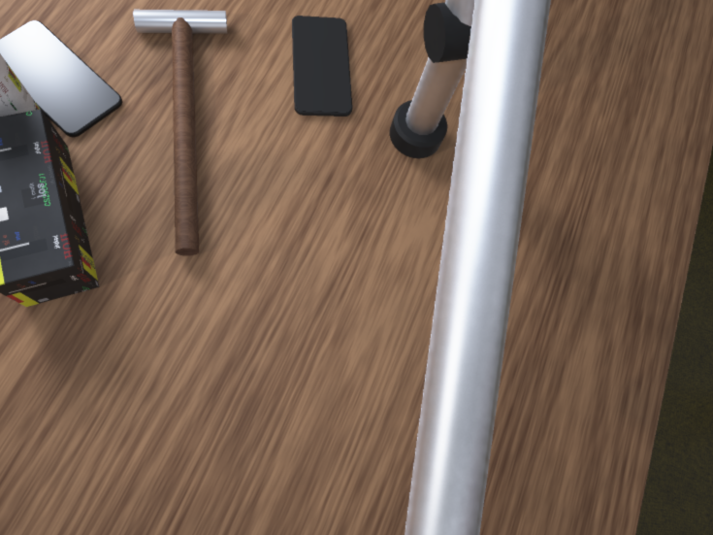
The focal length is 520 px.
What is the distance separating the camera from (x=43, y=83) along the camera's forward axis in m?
0.615

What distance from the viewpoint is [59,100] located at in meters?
0.611

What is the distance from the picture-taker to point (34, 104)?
57.4 cm

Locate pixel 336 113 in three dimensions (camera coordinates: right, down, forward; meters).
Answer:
(-0.025, -0.195, 0.658)

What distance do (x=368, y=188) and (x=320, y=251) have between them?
0.335 feet

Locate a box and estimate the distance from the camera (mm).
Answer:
(29, 210), 500 mm

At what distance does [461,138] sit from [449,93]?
1.023 ft

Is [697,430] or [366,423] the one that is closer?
[366,423]

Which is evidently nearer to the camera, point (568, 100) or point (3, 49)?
point (3, 49)

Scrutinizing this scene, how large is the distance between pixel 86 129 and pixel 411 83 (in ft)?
1.336

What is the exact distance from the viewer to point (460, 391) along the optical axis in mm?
266

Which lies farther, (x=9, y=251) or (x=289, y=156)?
(x=289, y=156)

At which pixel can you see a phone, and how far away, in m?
(57, 79), 0.619 m

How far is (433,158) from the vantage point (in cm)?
66.5

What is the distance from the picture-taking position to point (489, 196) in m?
0.264

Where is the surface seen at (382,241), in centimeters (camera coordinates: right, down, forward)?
(3.1, -3.1, 61.9)

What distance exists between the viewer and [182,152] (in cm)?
59.2

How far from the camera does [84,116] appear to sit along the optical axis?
609 mm

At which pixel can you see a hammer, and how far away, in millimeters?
(183,109), 610 millimeters

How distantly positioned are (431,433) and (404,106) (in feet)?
1.533
